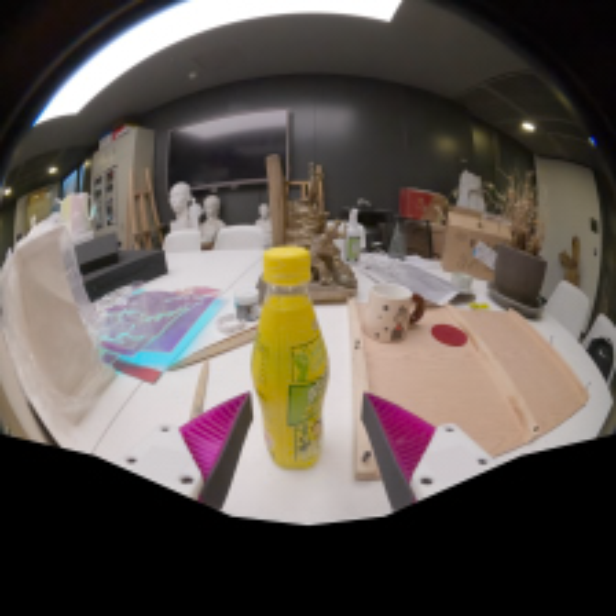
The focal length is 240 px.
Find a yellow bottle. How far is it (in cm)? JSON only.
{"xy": [290, 353], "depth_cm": 15.7}
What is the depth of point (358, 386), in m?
0.320
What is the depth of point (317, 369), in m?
0.168
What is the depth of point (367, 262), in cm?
92.9
